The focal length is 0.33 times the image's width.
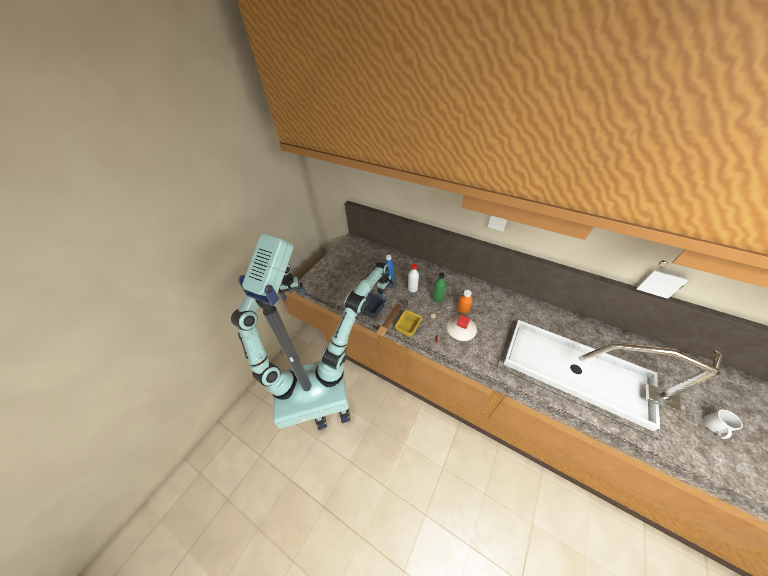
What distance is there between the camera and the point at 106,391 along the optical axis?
1.46 metres

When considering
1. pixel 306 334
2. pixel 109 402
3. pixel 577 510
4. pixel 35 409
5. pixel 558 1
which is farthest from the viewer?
pixel 306 334

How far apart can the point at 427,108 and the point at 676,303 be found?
1.50 m

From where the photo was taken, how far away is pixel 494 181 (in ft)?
3.61

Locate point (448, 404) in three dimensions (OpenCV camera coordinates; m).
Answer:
(0.488, 0.882, 2.105)

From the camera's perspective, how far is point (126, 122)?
1159 mm

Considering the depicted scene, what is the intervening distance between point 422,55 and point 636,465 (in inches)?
81.90

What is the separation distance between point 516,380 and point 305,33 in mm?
1807

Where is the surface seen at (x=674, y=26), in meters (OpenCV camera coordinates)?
(0.681, -0.613, 0.652)

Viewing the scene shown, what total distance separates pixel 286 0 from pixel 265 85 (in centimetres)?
38.1

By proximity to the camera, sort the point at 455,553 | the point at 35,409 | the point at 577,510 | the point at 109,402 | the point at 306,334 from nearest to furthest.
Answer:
1. the point at 35,409
2. the point at 109,402
3. the point at 455,553
4. the point at 577,510
5. the point at 306,334

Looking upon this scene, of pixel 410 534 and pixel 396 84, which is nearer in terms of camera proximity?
pixel 396 84

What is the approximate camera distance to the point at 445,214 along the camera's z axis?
5.692ft

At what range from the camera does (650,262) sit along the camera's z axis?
4.366ft

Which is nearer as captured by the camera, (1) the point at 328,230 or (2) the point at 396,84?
(2) the point at 396,84

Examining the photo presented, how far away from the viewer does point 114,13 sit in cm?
102.6

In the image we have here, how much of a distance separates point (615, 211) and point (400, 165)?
83.9 cm

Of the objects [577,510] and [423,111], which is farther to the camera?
[577,510]

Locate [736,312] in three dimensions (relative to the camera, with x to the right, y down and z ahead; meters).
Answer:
(1.634, 0.114, 1.288)

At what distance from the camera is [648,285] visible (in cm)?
136.5

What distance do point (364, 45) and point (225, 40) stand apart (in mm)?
852

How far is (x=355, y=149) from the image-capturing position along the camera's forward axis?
1331 mm

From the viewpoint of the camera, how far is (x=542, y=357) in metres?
1.49
